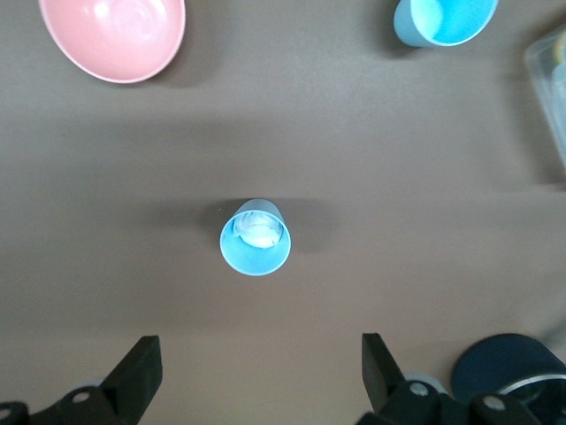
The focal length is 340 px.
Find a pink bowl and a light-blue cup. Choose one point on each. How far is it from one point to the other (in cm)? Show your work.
Pink bowl: pixel (120, 40), depth ≈ 36.7 cm
Light-blue cup: pixel (429, 15), depth ≈ 36.8 cm
Gap across the image ≈ 33.6 cm
Depth gap = 36.8 - 36.7 = 0.1 cm
Straight-line distance = sqrt(gap across the image^2 + depth gap^2) = sqrt(33.6^2 + 0.1^2) = 33.6 cm
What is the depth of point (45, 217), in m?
0.441
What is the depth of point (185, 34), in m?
0.375
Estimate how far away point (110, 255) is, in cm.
45.9
